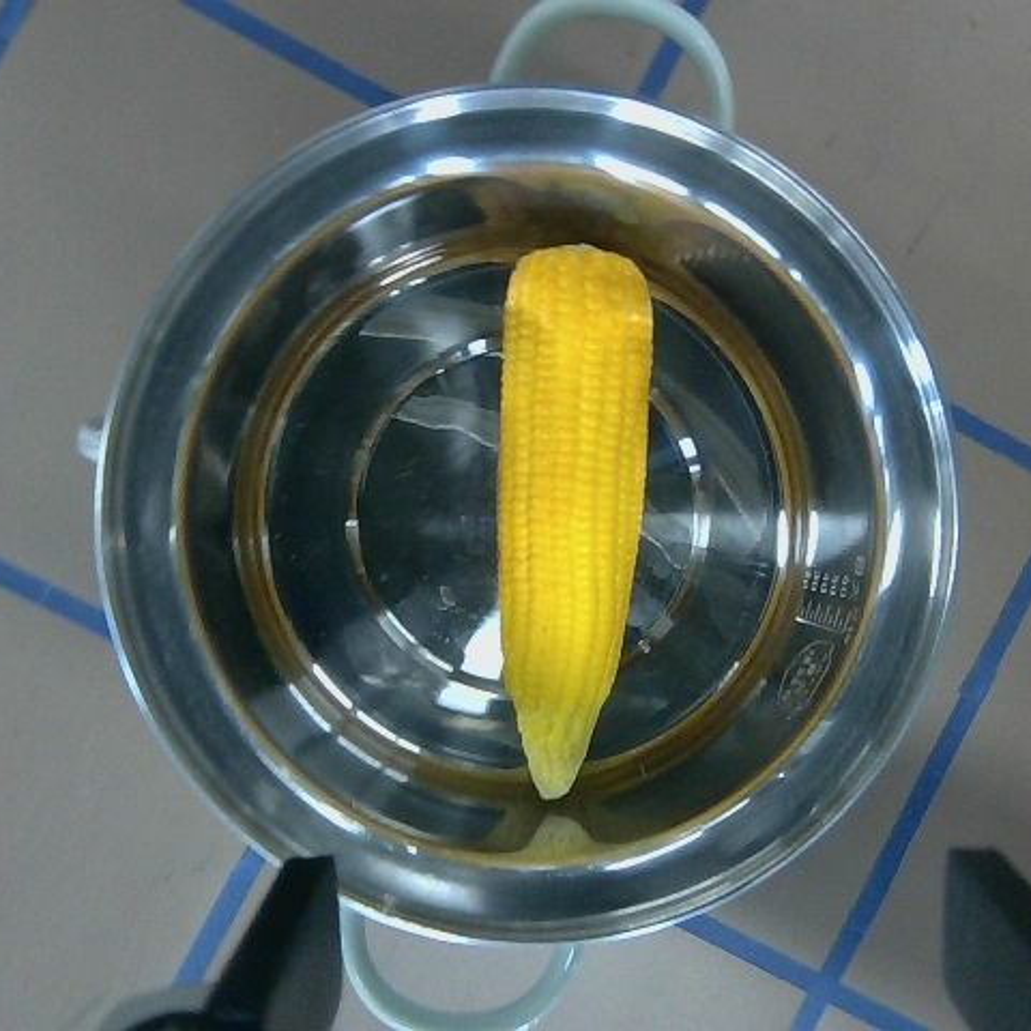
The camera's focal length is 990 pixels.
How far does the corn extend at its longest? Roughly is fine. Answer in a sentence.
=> The real-world length of the corn comes to approximately 7 in.
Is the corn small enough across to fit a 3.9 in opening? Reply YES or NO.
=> YES
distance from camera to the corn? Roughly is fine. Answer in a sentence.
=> The distance between the camera and the corn comes out to 12 in.
